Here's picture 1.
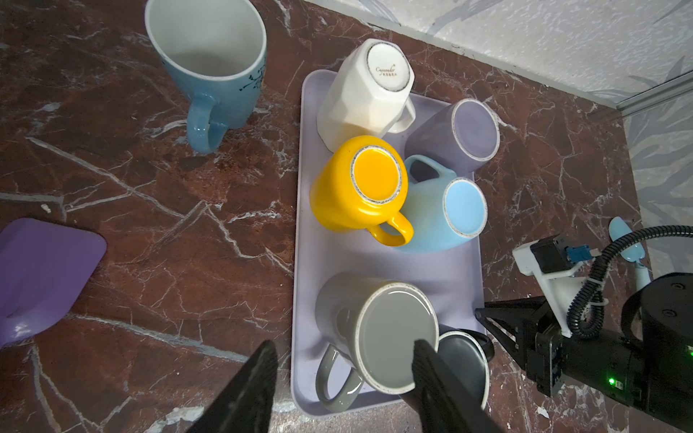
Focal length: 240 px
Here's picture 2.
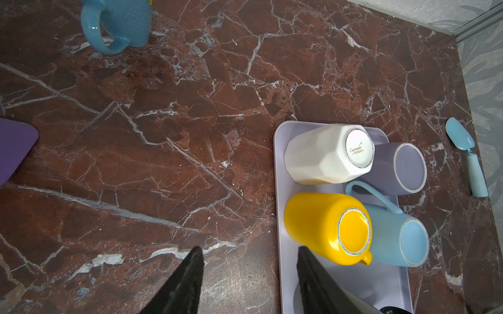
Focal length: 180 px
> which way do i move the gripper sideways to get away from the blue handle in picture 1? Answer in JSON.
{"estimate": "right"}
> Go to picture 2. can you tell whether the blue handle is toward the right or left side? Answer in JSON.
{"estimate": "right"}
